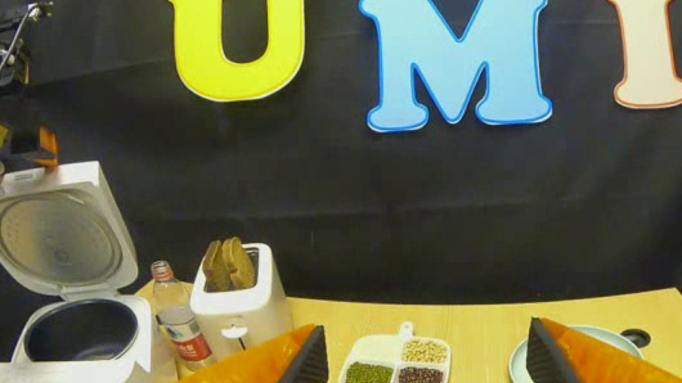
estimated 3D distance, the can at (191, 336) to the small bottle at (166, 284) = 9.3 centimeters.
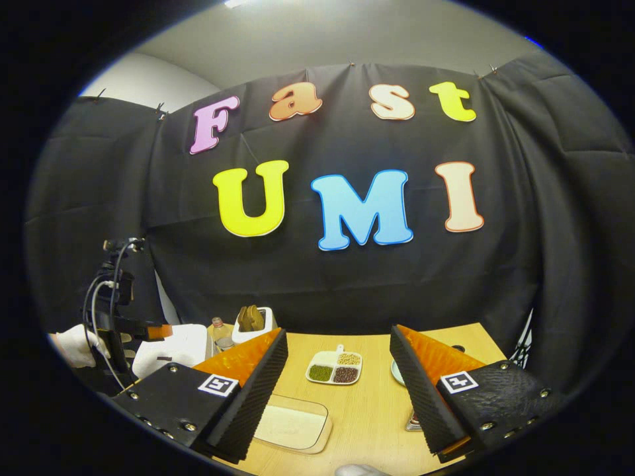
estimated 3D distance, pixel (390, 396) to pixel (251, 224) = 79.6 centimeters.
